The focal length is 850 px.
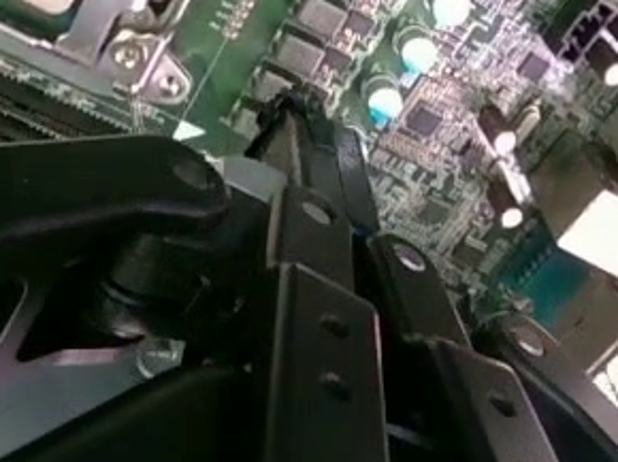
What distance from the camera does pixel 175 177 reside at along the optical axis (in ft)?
0.368

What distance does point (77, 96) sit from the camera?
0.660 feet

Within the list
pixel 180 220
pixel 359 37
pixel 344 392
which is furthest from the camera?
pixel 359 37

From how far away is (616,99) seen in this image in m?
0.209

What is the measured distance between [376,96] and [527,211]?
5.6 cm

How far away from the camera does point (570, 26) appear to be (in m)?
0.187

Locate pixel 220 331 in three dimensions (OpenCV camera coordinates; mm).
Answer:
(-11, 13, 108)

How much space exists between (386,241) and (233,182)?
0.025m

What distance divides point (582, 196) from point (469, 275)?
0.050 meters

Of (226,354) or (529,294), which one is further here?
(529,294)

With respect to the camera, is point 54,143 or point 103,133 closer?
point 54,143

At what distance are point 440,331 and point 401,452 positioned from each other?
0.024 m

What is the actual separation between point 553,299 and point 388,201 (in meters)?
0.051

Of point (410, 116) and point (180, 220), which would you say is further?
point (410, 116)

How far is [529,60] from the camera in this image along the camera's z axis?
20.2cm

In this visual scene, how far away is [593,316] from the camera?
0.217 m

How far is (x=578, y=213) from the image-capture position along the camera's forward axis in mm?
195

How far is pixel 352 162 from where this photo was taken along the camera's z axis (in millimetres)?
154

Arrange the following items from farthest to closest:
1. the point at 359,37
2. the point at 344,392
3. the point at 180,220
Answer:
the point at 359,37 → the point at 180,220 → the point at 344,392

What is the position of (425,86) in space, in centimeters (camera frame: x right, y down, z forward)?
(2.8, -3.5, 20.5)

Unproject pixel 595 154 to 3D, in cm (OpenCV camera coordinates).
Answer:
(6.8, -1.8, 20.7)

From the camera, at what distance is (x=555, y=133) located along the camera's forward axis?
0.703ft

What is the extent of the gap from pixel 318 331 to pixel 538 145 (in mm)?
139
